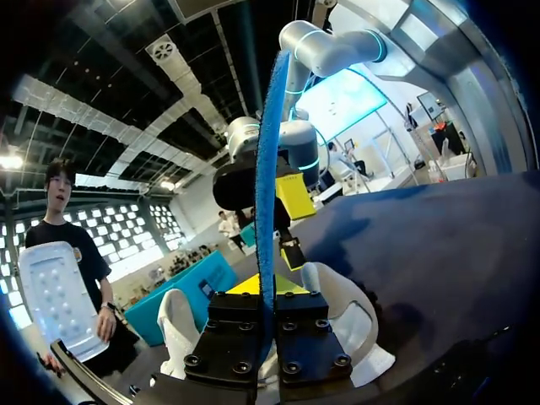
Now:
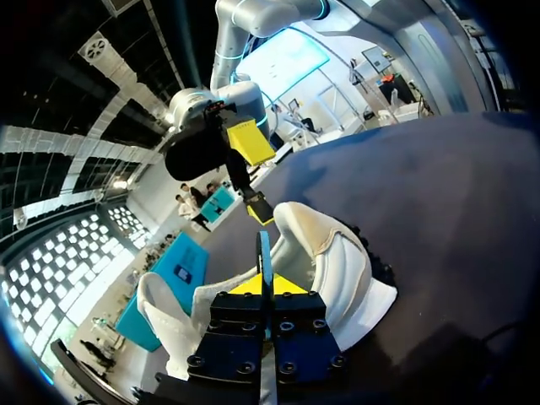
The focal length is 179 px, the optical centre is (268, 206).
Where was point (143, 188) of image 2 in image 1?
[189, 195]
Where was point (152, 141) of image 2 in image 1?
[207, 153]
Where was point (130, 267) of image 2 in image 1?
[156, 264]
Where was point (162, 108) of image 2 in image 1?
[222, 124]
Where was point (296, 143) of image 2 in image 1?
[346, 185]
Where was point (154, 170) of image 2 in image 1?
[204, 181]
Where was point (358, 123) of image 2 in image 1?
[408, 172]
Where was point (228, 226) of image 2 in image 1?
hidden
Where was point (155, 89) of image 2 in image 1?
[218, 103]
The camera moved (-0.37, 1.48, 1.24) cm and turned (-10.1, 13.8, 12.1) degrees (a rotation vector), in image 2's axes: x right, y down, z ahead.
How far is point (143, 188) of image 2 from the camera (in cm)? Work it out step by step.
Same point in image 1: (189, 195)
Lens distortion: too large to triangulate
Depth by eye ≈ 653.8 cm
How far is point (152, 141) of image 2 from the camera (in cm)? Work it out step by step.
Same point in image 1: (207, 153)
Lens distortion: too large to triangulate
Depth by eye ≈ 618.1 cm
